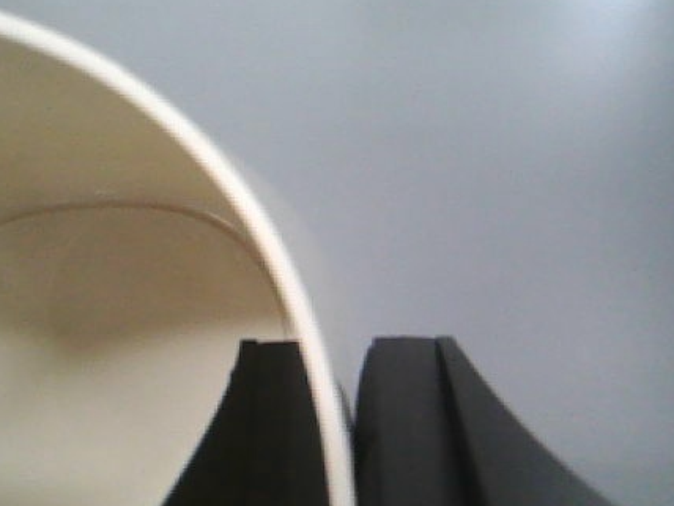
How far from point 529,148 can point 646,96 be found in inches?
10.27

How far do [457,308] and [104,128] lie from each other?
1.136m

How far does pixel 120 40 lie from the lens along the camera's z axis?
5.842 ft

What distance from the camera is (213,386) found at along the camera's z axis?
172 mm

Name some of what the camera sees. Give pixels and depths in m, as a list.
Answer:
- white bin [32, 303]: 0.175 m

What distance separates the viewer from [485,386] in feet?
0.345

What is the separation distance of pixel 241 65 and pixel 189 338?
5.170 ft

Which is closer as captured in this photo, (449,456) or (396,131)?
(449,456)

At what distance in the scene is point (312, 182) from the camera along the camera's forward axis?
1454mm

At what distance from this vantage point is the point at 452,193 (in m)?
1.397

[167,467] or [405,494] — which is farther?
[167,467]

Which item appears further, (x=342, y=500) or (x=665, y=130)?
(x=665, y=130)

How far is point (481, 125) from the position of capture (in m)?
1.487

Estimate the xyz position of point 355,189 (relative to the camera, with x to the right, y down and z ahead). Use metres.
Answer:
(0.033, -0.117, 1.432)

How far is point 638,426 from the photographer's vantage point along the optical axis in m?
1.115

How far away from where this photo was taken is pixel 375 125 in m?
1.523

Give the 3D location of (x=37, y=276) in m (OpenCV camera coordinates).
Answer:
(-0.066, 0.005, 0.175)
